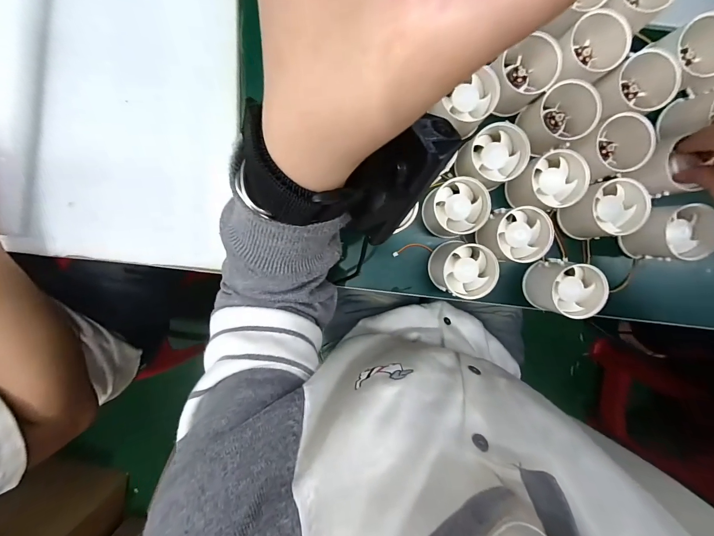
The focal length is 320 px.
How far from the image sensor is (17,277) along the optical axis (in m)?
0.314

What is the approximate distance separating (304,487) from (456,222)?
24.0 centimetres

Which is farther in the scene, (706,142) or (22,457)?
(22,457)

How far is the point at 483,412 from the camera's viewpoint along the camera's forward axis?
261mm

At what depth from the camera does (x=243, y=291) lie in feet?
0.808

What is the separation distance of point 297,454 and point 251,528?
0.042 metres

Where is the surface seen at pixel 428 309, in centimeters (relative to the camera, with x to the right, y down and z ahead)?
(10.8, 6.2, 47.8)

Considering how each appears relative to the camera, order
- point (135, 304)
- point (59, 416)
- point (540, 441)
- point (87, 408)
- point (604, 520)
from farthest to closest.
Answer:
1. point (135, 304)
2. point (87, 408)
3. point (59, 416)
4. point (540, 441)
5. point (604, 520)

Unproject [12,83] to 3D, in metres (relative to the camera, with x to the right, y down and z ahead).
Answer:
(-0.330, -0.177, 0.304)

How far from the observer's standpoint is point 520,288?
34.6 cm

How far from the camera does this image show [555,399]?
1141 millimetres

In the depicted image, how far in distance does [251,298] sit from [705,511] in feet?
1.169

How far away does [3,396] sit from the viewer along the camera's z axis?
0.311 m

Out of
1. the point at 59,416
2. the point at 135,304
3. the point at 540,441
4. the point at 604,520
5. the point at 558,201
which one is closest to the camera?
the point at 604,520

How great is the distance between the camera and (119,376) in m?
0.549

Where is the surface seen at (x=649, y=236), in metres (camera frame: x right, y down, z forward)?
(0.280, -0.030, 0.304)

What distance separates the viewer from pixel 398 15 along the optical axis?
0.259 feet

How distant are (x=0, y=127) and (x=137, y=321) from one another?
0.361 meters

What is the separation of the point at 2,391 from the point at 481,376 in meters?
0.465

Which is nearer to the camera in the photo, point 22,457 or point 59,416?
point 22,457

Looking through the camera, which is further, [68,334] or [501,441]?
[68,334]

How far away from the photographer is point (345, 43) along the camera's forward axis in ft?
0.265

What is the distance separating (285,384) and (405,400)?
0.092 meters
